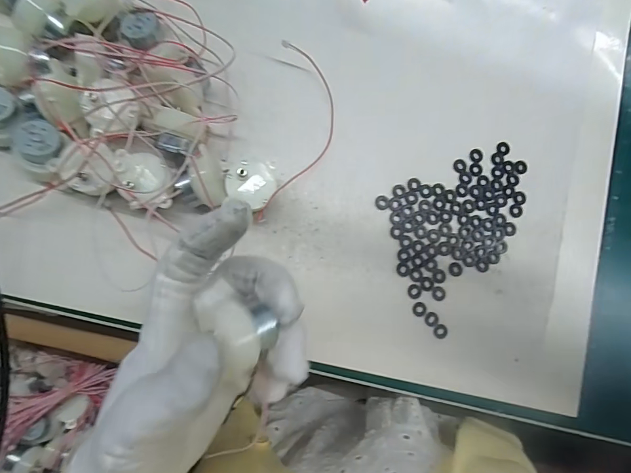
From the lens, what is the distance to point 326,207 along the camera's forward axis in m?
0.275

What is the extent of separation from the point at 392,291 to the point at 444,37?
0.207m

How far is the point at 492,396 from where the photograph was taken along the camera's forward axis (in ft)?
0.896

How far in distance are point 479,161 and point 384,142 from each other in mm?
77

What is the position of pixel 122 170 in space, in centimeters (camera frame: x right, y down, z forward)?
(-11.8, -4.0, 23.3)

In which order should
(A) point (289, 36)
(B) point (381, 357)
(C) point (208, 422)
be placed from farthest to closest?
(A) point (289, 36), (B) point (381, 357), (C) point (208, 422)

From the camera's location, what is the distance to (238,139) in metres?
0.270

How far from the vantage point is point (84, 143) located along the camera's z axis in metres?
0.220

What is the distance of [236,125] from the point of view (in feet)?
0.889

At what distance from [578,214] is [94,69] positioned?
0.361 meters

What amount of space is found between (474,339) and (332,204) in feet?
0.474

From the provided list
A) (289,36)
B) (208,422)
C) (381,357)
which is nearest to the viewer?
(208,422)

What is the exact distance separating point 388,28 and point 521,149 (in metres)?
0.140

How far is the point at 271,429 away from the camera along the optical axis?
281mm

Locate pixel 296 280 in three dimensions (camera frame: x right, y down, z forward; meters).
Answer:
(-0.013, 0.031, 0.260)

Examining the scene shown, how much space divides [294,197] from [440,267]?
0.391 feet

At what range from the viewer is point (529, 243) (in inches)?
11.58

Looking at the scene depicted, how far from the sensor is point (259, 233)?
0.264 metres

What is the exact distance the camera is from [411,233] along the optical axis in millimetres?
281

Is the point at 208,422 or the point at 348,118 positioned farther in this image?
the point at 348,118

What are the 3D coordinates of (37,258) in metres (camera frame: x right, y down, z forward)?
(-0.180, 0.014, 0.243)

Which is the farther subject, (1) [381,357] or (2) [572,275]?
(2) [572,275]

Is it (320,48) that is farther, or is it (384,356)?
(320,48)
